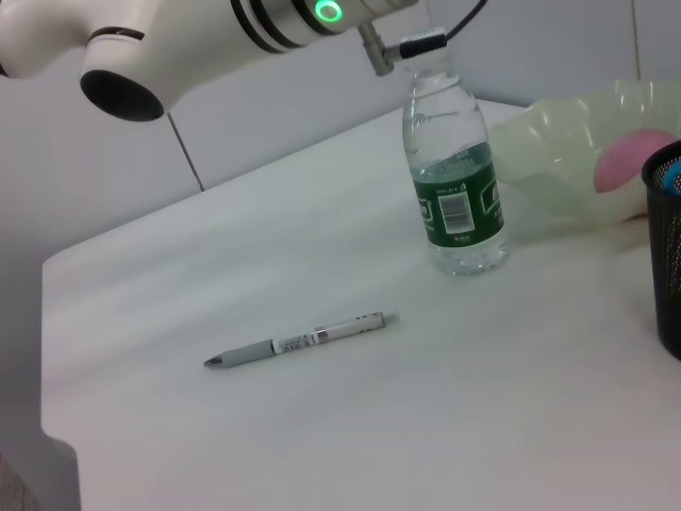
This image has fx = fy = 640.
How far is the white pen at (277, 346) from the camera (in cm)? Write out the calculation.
Actual span ≈ 14.9 cm
Endpoints: (204, 365), (398, 315)
Span in pixels = √((398 − 204)² + (365 − 315)²) = 200 px
Depth = focal length × actual span ÷ span in pixels = 640 × 14.9 ÷ 200 = 47.7 cm
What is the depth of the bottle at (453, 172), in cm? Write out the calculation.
Actual span ≈ 16.6 cm
Endpoints: (424, 54), (479, 272)
Span in pixels = √((479 − 424)² + (272 − 54)²) = 225 px
Depth = focal length × actual span ÷ span in pixels = 640 × 16.6 ÷ 225 = 47.2 cm
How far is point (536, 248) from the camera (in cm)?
50.4
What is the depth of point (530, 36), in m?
0.759
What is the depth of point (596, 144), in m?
0.604
